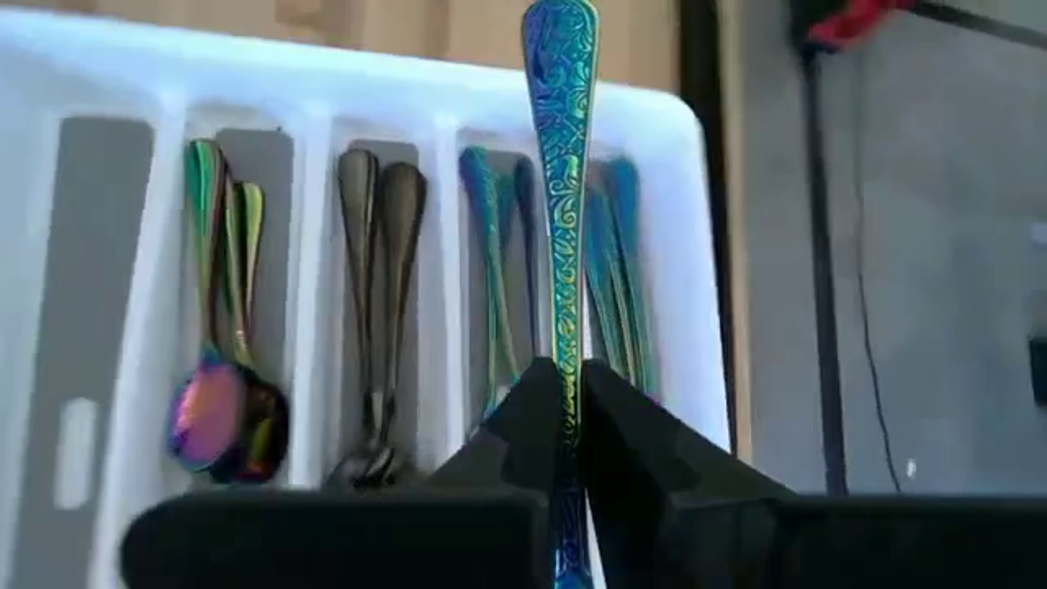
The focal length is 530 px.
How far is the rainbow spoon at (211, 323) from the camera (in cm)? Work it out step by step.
Actual size ≈ 13.5 cm
Endpoints: (202, 470), (223, 157)
Size in the image = √((223 - 202)² + (470 - 157)²) = 314 px
Distance = focal length × actual size / size in the image = 530 × 13.5 / 314 = 22.8 cm
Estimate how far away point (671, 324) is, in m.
0.284
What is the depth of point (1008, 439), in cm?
165.5
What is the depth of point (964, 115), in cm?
186.2
